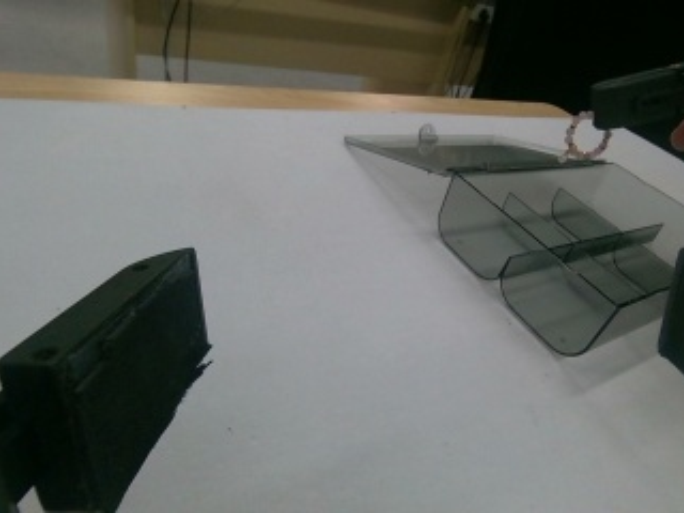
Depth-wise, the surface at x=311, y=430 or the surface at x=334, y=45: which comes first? surface at x=311, y=430
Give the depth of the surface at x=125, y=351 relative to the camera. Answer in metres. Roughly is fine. 0.07
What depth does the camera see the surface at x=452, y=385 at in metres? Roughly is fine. 0.20
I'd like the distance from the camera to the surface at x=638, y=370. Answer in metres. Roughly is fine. 0.23
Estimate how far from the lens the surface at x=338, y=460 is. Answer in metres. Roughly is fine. 0.16
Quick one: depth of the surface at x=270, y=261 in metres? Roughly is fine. 0.24
